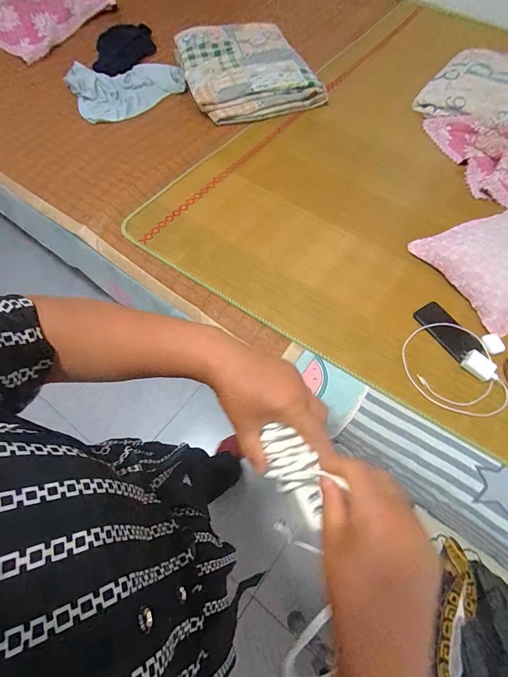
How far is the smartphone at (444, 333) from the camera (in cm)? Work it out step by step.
Opposite edges: (429, 302), (483, 353)
Actual span across the view ≈ 17.9 cm
Span in pixels = sqrt((483 - 429)^2 + (353 - 302)^2) = 74 px
Focal length ≈ 340 px
Depth = focal length * actual span / span in pixels = 340 * 17.9 / 74 = 82.2 cm
